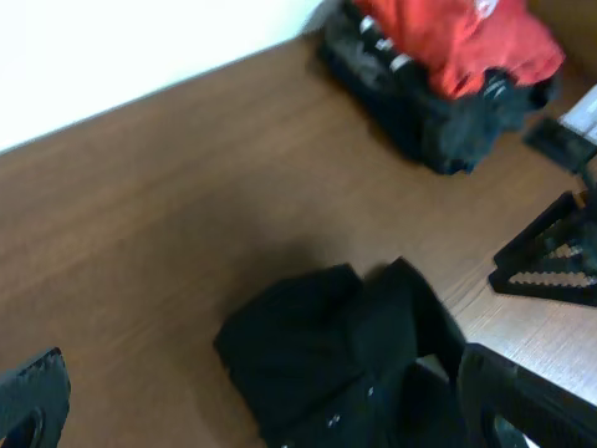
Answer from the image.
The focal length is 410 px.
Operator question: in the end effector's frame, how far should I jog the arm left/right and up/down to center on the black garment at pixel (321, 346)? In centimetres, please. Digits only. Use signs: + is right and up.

(4.6, -16.5)

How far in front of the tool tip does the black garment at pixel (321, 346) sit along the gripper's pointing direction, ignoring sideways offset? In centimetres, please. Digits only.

18.5

